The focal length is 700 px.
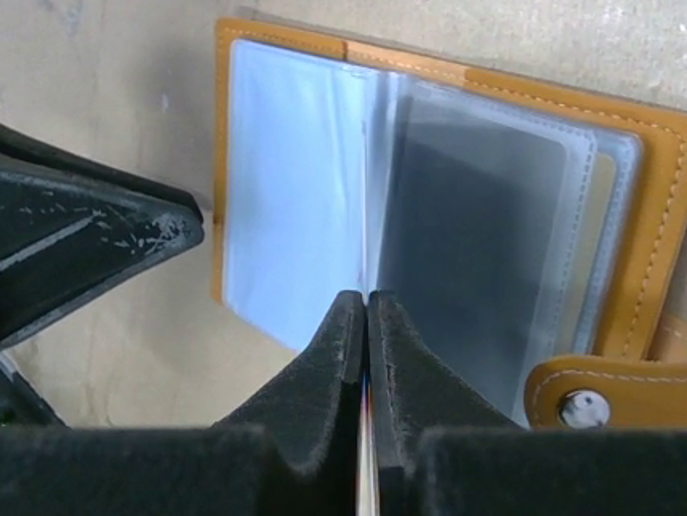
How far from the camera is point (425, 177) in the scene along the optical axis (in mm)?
175

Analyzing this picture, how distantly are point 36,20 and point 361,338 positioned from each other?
31.7 centimetres

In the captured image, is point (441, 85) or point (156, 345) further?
point (156, 345)

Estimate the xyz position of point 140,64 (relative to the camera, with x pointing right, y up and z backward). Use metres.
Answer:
(-0.083, 0.079, -0.285)

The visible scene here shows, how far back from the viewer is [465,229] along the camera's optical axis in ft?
0.553

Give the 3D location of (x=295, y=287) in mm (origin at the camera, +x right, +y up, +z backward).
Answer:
(-15, -9, -223)

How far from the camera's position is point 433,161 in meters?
0.173

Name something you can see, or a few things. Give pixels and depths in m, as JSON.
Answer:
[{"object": "white snap", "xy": [583, 407], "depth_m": 0.129}]

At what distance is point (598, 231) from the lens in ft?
0.467

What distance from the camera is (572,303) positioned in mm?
150

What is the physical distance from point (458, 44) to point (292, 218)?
77 millimetres

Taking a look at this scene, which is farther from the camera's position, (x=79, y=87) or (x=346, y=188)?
(x=79, y=87)

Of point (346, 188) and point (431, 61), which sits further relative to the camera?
point (346, 188)

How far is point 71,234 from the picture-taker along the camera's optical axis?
0.227 meters

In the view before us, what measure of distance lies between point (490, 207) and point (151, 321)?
210 millimetres

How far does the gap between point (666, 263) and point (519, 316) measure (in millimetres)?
36

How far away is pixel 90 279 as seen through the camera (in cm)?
23.3

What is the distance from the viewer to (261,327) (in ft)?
0.783
